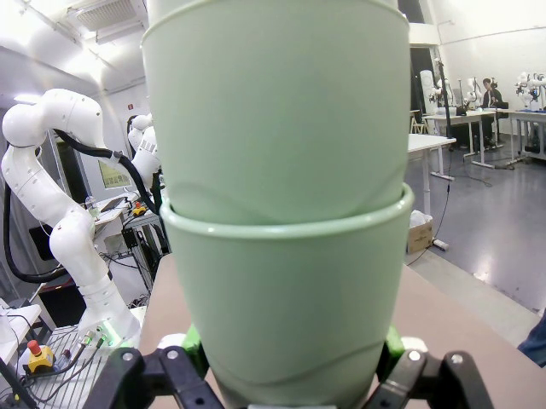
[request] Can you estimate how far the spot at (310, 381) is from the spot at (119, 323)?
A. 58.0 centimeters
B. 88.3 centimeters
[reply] B
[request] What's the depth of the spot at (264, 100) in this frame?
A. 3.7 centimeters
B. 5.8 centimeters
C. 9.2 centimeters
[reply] B
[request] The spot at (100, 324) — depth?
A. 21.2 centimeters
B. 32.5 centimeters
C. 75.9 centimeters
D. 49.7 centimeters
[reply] C
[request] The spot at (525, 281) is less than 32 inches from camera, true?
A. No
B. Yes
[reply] A
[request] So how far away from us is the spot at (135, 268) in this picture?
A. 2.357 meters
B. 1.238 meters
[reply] A
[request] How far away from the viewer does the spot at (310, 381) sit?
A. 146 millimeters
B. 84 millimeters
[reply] B
